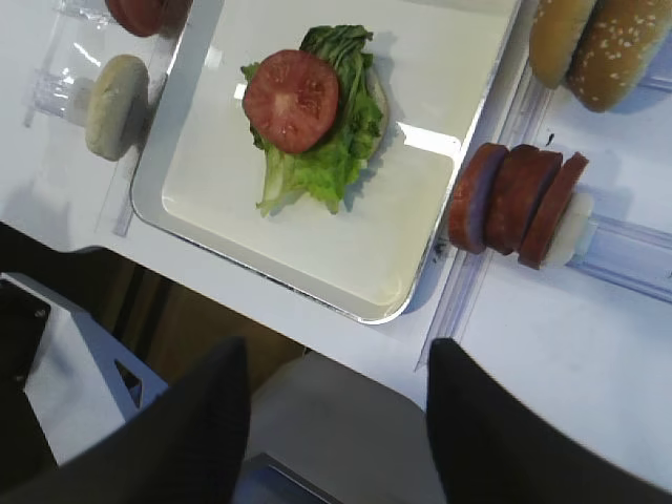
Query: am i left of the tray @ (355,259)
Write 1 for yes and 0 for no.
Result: 1
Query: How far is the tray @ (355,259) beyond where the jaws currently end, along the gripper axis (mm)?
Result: about 229 mm
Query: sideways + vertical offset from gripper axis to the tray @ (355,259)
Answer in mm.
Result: right 13 mm / down 74 mm
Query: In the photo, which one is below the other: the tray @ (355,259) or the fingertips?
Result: the fingertips
